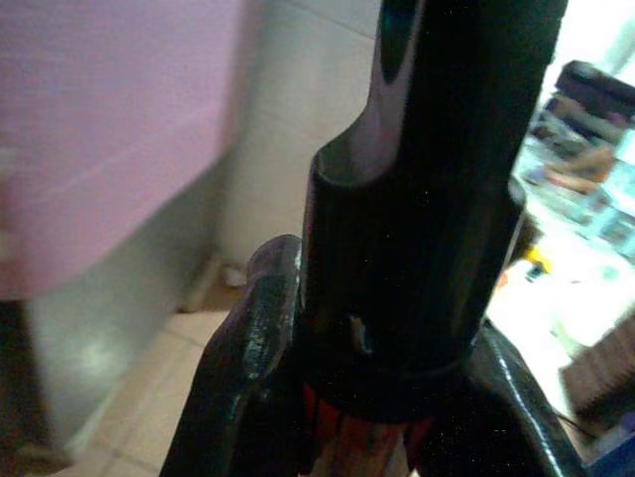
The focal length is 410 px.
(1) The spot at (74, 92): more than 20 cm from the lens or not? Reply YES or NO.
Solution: YES
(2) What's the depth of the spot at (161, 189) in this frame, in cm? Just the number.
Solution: 53.9
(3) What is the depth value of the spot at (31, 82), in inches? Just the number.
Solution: 11.1
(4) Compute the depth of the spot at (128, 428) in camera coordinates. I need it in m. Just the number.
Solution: 0.777
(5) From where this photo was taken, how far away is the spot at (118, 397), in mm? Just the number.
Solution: 809
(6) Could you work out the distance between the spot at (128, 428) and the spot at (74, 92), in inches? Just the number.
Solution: 26.9
